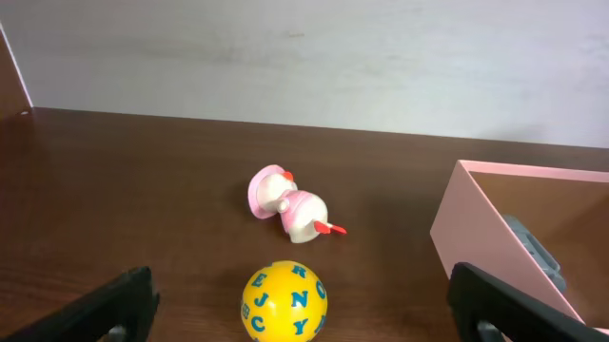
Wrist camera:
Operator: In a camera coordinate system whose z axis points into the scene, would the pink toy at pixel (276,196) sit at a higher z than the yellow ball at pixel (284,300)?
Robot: yes
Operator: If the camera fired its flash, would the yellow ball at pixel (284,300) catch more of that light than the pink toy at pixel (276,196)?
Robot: yes
